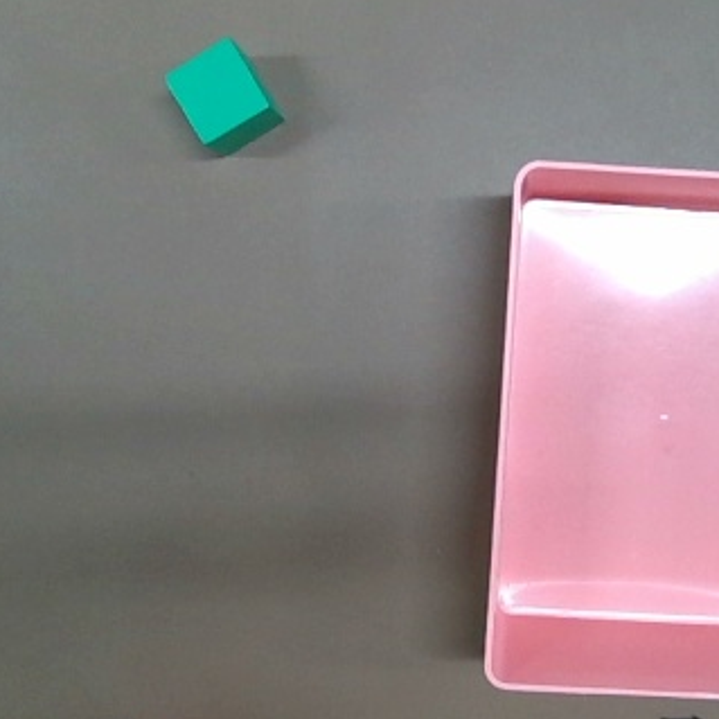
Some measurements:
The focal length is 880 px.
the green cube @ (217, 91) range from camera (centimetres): 53.7
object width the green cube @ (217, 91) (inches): 2.0
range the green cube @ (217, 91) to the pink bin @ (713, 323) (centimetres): 36.0
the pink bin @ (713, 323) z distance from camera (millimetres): 607
